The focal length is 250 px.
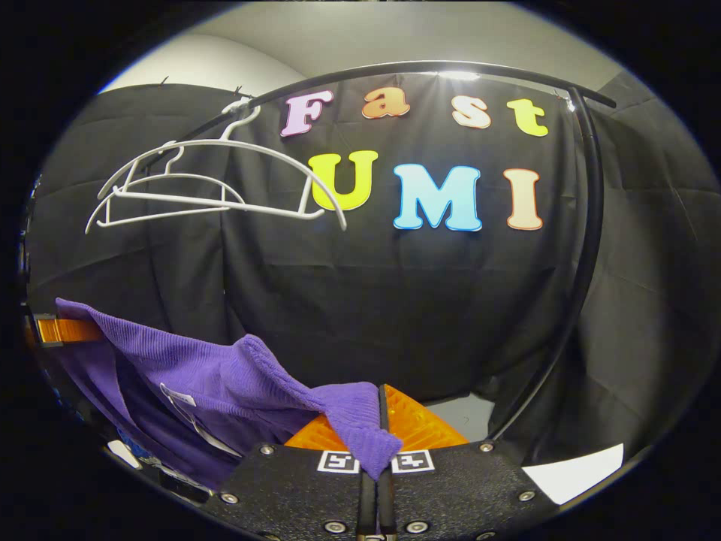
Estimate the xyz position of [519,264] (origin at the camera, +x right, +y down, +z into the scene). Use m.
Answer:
(0.754, -0.039, 0.969)

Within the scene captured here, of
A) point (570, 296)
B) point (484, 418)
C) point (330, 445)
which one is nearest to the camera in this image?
point (330, 445)

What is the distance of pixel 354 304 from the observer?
1.210m

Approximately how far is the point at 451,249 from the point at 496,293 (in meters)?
0.345

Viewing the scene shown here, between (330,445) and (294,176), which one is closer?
(330,445)

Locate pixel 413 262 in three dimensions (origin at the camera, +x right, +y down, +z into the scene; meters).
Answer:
(0.249, -0.043, 1.109)

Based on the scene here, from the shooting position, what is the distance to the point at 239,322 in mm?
1315

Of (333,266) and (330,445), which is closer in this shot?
(330,445)

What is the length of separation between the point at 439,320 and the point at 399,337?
237 mm

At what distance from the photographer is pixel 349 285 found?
119.9cm

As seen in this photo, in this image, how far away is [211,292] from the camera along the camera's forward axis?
1159mm

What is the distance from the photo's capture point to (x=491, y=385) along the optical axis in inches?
45.56

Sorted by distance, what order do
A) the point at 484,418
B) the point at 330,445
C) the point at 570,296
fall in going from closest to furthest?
1. the point at 330,445
2. the point at 570,296
3. the point at 484,418

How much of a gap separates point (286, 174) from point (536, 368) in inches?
69.33

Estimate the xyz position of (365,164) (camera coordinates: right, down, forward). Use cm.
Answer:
(1.8, -59.6, 109.4)

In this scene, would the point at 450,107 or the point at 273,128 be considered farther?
the point at 273,128

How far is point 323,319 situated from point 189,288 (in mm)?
766

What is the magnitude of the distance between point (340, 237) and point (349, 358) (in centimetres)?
75.5

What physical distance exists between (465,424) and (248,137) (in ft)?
7.414

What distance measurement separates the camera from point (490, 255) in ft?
3.294

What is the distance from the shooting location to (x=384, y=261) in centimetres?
114.3

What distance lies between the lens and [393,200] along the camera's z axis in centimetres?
109.5

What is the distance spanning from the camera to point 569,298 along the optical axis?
75.1 centimetres
